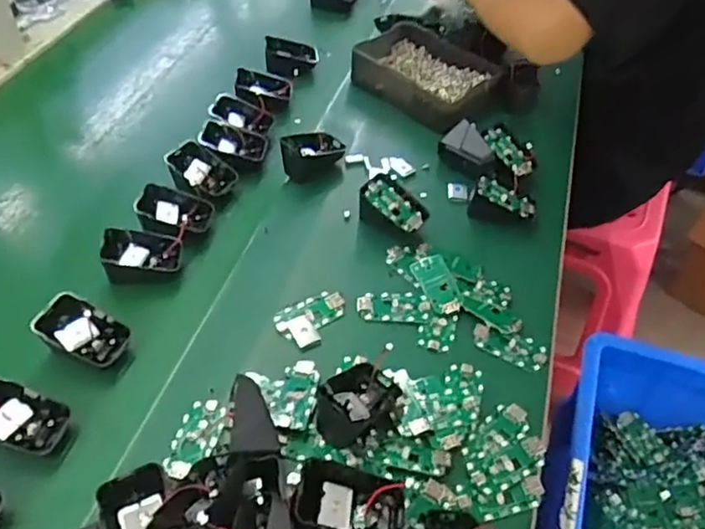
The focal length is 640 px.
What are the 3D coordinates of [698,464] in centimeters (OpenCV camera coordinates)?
(38.6, 22.3, 70.9)

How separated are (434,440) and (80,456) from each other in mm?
269

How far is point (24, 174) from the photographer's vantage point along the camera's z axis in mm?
724

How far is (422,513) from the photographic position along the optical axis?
0.448 metres

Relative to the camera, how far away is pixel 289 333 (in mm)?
551

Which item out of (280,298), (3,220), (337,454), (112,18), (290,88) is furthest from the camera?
(112,18)

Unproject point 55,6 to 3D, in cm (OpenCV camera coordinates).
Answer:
(-43.2, -37.6, 95.0)

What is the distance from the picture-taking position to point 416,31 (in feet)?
2.804

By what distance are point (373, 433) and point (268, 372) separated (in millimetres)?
103

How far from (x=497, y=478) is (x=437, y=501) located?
0.052m

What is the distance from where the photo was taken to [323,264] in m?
0.615

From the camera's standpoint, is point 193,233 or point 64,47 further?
point 64,47

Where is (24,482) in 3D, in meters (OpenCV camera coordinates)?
(-0.236, 0.157, 0.468)

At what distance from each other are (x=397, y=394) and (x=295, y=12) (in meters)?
0.713

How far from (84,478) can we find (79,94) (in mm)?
528

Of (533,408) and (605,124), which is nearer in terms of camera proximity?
(533,408)

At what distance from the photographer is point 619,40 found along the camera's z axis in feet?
3.301

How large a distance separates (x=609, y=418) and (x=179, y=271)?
0.520 metres

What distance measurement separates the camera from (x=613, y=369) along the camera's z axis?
0.729m

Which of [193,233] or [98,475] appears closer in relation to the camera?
[98,475]

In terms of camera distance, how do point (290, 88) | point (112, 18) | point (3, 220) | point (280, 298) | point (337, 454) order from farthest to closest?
1. point (112, 18)
2. point (290, 88)
3. point (3, 220)
4. point (280, 298)
5. point (337, 454)

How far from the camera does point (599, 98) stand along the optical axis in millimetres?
1072

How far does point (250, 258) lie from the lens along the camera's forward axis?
0.617 m
